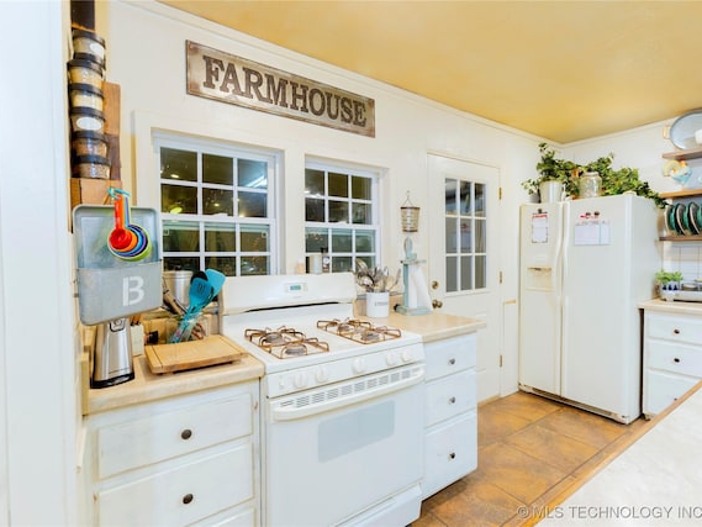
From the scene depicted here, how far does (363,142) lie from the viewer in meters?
2.32

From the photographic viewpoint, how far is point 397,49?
2002mm

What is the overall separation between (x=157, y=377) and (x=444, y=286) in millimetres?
2108

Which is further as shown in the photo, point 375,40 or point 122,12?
point 375,40

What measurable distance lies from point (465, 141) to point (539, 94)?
574 millimetres

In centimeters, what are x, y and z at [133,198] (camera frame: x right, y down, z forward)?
(-96, -29, 160)

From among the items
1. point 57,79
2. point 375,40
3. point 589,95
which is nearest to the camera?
point 57,79

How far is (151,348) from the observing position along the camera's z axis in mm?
1371

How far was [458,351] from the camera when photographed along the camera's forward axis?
1931 mm

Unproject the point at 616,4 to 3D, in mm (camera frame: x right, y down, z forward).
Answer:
(1189, -1161, 1646)

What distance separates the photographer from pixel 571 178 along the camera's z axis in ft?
10.4

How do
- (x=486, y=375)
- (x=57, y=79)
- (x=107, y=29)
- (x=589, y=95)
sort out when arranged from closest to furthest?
(x=57, y=79) < (x=107, y=29) < (x=589, y=95) < (x=486, y=375)

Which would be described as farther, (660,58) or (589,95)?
(589,95)

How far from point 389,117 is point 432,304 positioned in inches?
51.9

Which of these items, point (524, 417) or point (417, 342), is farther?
point (524, 417)

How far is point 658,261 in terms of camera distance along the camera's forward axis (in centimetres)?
308

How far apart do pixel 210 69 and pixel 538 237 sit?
2.78 m

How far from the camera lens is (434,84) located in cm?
241

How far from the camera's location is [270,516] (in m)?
1.30

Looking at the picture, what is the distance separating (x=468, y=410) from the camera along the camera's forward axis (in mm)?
1991

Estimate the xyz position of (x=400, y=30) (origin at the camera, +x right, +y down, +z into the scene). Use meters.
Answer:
(0.25, -1.16, 1.82)

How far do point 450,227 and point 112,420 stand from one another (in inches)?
96.3

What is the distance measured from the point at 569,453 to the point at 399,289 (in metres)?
1.51
